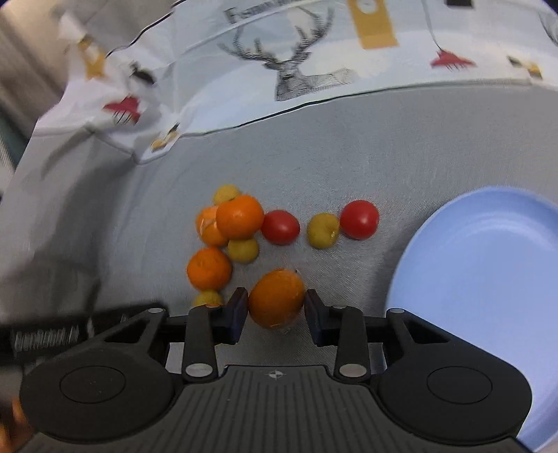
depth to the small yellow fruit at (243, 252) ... 217 millimetres
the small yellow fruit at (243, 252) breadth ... 27 millimetres
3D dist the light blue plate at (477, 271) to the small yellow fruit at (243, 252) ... 188 millimetres
